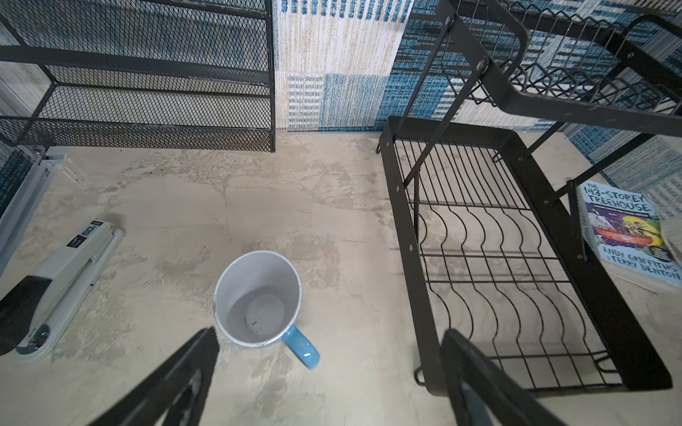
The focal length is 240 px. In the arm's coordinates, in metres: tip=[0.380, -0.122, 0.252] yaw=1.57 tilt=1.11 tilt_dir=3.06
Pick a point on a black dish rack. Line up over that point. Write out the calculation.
Black dish rack: pixel (400, 221)
Going straight down, the gripper lands at: (300, 375)
Offset right in the picture ≈ 0.144 m
Offset up in the picture ≈ 0.189 m
Picture right, in the arm's axes = (cos(yaw), sin(yaw)) = (cos(1.57), sin(1.57)) = (0.001, 1.000)
Picture up, in the arm's axes = (-sin(yaw), cos(yaw)) = (-1.000, 0.001)
Move = offset right × picture right + offset up × picture up = 0.144 × (0.001, 1.000) + 0.189 × (-1.000, 0.001) = (-0.189, 0.144) m
Target = tip + move = (0.380, -0.122) + (-0.189, 0.144) = (0.191, 0.022) m
Length of the move = √((-0.189)² + 0.144²) = 0.238 m
Lined up before the move (within 0.02 m)? 0.238 ≥ 0.02, so no
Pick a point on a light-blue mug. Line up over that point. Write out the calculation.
Light-blue mug: pixel (258, 299)
Going straight down, the gripper lands at: (300, 375)
Offset right in the picture ≈ -0.060 m
Offset up in the picture ≈ 0.078 m
Picture right, in the arm's axes = (cos(yaw), sin(yaw)) = (cos(1.57), sin(1.57)) = (0.001, 1.000)
Picture up, in the arm's axes = (-sin(yaw), cos(yaw)) = (-1.000, 0.001)
Move = offset right × picture right + offset up × picture up = -0.060 × (0.001, 1.000) + 0.078 × (-1.000, 0.001) = (-0.078, -0.060) m
Target = tip + move = (0.380, -0.122) + (-0.078, -0.060) = (0.302, -0.182) m
Length of the move = √((-0.078)² + (-0.060)²) = 0.098 m
Lined up before the move (within 0.02 m)? 0.098 ≥ 0.02, so no
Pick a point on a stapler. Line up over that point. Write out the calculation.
Stapler: pixel (63, 279)
Going straight down, the gripper lands at: (300, 375)
Offset right in the picture ≈ -0.269 m
Offset up in the picture ≈ 0.080 m
Picture right, in the arm's axes = (cos(yaw), sin(yaw)) = (cos(1.57), sin(1.57)) = (0.001, 1.000)
Picture up, in the arm's axes = (-sin(yaw), cos(yaw)) = (-1.000, 0.001)
Move = offset right × picture right + offset up × picture up = -0.269 × (0.001, 1.000) + 0.080 × (-1.000, 0.001) = (-0.080, -0.269) m
Target = tip + move = (0.380, -0.122) + (-0.080, -0.269) = (0.300, -0.391) m
Length of the move = √((-0.080)² + (-0.269)²) = 0.281 m
Lined up before the move (within 0.02 m)? 0.281 ≥ 0.02, so no
